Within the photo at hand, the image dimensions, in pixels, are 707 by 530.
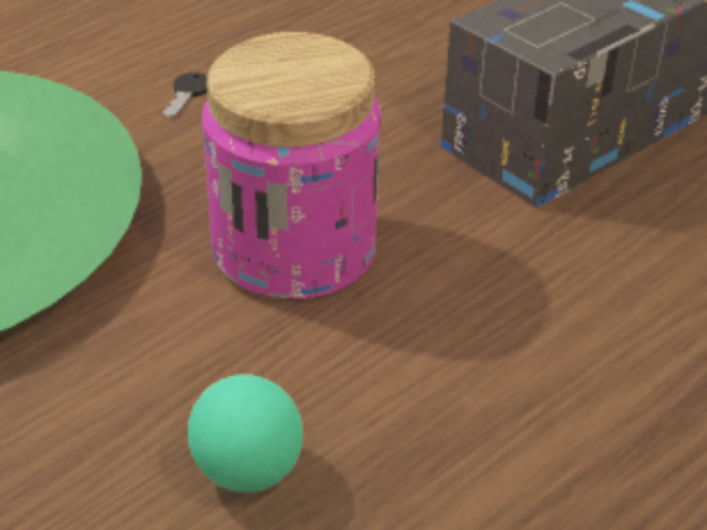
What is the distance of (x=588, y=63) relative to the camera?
545 mm

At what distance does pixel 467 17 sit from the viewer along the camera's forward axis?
1.871 feet

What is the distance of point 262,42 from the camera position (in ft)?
1.66

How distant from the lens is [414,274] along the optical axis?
545 millimetres

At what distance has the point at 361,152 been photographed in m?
0.49

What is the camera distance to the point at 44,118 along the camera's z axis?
612 millimetres

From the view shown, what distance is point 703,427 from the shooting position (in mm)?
484
